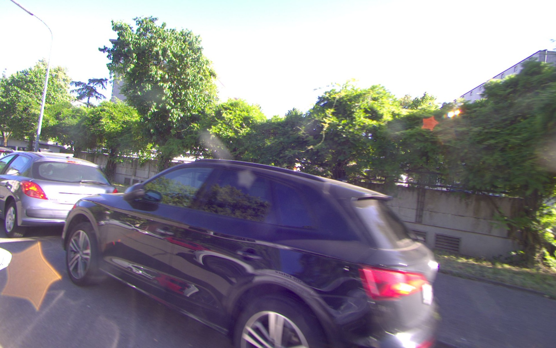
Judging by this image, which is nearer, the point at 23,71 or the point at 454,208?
the point at 454,208

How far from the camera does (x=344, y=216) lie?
2056mm

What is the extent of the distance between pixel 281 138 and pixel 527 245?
7.39 meters

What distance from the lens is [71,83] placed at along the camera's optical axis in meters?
38.7

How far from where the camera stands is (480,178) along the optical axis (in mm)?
6576

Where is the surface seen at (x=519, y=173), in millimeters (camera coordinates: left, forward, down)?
(-4714, 5605, -153)

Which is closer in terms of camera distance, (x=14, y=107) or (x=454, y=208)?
(x=454, y=208)

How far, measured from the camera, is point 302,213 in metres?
2.17

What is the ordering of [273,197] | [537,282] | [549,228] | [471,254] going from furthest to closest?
[471,254] > [549,228] > [537,282] > [273,197]

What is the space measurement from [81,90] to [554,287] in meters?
46.5

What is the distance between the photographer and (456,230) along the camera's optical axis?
321 inches

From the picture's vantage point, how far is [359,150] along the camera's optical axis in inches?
324

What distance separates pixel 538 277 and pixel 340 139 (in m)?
5.22

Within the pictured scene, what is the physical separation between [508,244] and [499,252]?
30 centimetres

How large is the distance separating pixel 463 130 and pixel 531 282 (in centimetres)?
327

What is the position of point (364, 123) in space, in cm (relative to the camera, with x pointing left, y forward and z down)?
(-243, 817, -159)

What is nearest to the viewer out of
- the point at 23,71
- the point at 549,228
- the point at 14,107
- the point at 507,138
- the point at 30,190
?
the point at 30,190

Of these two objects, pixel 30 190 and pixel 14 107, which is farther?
pixel 14 107

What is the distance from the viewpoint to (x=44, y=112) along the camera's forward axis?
65.7 ft

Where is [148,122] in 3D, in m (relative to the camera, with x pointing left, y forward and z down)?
(5.47, 11.92, -2.38)

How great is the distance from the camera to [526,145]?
18.5ft

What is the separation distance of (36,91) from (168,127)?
1603cm

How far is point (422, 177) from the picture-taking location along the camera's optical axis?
853cm
